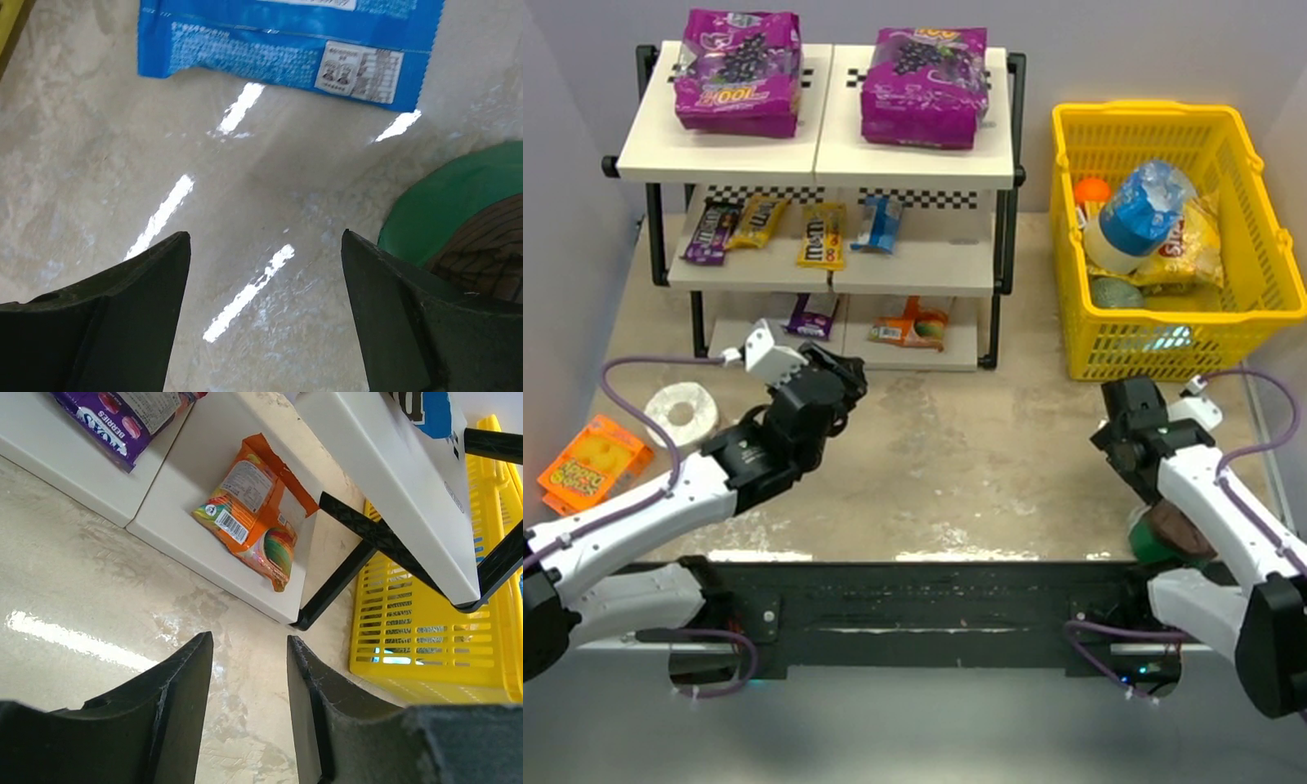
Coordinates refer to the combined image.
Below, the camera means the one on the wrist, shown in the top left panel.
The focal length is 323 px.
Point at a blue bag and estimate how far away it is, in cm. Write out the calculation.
Position in the image: (286, 37)
Edge pixels: (137, 56), (429, 56)
Size in pixels = 429 - 137 = 292 px
True size: about 13.8 cm
Depth = focal length * true size / size in pixels = 323 * 13.8 / 292 = 15.3 cm
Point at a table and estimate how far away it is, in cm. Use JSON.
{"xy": [98, 123], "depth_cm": 18.7}
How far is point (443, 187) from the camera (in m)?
0.154
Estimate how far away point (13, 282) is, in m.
0.225
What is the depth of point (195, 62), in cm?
14.8
